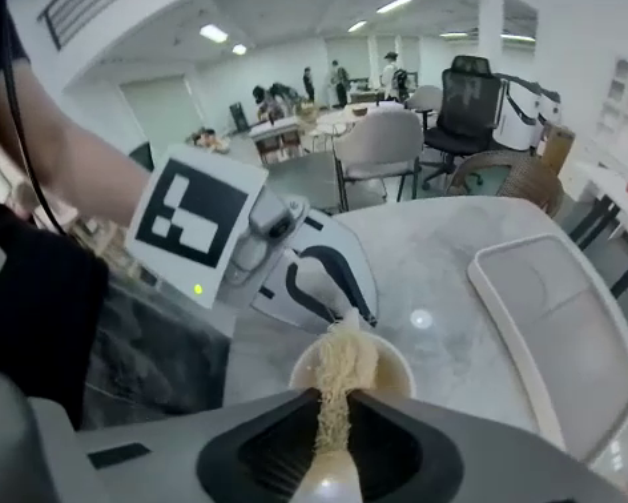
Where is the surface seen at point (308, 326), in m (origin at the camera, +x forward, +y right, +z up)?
(0.153, -0.006, -0.059)

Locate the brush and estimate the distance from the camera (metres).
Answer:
(341, 362), 0.097 metres

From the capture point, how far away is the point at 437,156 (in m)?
1.90

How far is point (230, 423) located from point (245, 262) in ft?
0.33

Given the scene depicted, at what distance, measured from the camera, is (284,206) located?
127mm

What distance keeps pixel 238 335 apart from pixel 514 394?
0.35 meters

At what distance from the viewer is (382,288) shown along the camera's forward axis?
25.3cm

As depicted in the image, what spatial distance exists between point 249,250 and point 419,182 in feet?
6.37

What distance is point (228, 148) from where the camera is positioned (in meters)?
4.17

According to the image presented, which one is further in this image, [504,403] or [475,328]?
[475,328]

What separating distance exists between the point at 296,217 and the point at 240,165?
5.2cm

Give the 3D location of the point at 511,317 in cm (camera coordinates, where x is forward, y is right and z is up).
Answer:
(15.6, 22.2, -6.5)

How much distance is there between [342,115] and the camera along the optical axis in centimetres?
131.5

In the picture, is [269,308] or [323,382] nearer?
[323,382]

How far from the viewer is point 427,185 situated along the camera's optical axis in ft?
5.37

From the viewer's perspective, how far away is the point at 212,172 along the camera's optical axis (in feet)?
0.37

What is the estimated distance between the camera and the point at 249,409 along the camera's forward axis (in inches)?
2.67

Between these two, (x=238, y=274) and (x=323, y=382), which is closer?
(x=323, y=382)
